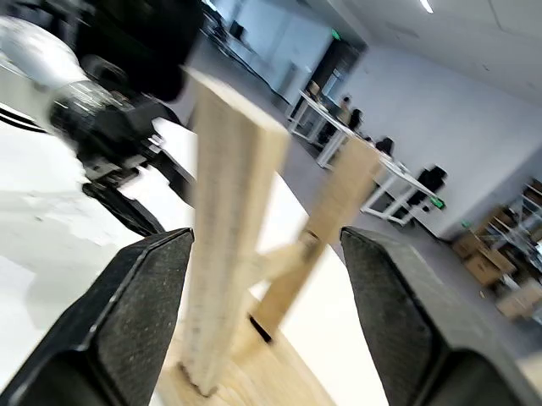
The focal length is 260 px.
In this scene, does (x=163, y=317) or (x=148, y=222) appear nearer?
(x=163, y=317)

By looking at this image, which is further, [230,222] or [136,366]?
[230,222]

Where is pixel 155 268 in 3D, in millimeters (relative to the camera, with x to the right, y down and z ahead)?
(-32, 14, 72)

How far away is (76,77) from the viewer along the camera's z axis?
0.226 meters

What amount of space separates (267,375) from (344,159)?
0.216m

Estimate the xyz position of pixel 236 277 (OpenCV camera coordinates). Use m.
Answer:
(-0.018, 0.032, 0.141)

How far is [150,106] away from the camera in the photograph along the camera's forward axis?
0.227 meters

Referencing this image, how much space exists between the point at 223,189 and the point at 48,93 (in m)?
0.217

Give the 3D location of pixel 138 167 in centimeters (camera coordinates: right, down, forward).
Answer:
(-12.1, -4.8, 23.9)

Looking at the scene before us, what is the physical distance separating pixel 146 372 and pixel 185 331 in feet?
0.464

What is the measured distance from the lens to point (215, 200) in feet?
0.404

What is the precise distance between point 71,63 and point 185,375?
0.298 m

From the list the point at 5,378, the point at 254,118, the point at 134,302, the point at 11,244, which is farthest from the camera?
the point at 11,244

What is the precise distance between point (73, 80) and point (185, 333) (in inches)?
9.27

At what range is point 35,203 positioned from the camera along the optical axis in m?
0.289

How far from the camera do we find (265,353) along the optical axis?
27.2 cm

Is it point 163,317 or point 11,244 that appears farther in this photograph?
point 11,244

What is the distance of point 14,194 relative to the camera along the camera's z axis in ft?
0.925

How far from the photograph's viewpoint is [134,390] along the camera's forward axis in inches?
2.42

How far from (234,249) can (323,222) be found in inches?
4.43

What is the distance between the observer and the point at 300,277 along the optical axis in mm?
247

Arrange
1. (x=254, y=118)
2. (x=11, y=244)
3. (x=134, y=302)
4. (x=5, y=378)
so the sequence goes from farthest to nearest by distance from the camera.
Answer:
1. (x=11, y=244)
2. (x=5, y=378)
3. (x=254, y=118)
4. (x=134, y=302)

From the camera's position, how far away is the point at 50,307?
22.3cm
